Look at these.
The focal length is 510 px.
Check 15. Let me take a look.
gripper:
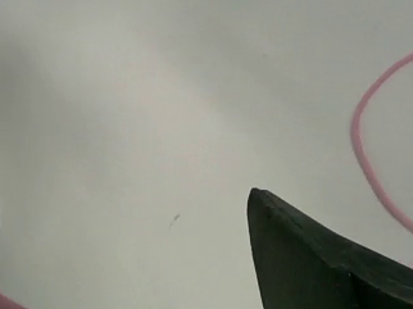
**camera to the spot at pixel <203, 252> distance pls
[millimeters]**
392

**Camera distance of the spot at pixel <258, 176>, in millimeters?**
406

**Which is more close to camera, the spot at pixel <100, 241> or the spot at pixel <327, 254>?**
spot at pixel <327, 254>

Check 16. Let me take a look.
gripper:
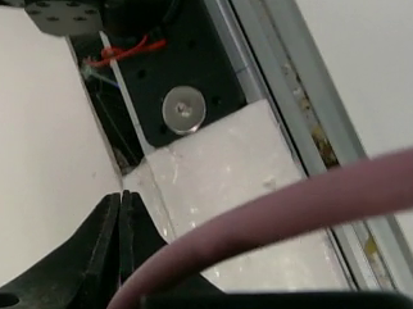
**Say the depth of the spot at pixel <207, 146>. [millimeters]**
314

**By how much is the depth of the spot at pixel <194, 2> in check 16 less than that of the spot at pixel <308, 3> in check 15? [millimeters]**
152

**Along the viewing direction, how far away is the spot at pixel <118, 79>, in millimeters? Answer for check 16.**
340

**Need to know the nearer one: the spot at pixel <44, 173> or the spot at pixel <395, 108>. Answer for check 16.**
spot at pixel <395, 108>

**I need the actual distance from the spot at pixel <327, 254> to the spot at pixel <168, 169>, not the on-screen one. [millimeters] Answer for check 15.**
342

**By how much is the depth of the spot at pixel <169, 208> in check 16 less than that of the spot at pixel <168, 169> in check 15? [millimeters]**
108

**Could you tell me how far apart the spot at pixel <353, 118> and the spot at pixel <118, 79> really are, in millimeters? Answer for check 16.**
153

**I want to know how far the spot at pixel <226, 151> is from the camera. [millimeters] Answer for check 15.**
426

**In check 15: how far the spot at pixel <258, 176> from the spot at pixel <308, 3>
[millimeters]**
173

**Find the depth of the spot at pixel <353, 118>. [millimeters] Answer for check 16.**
283

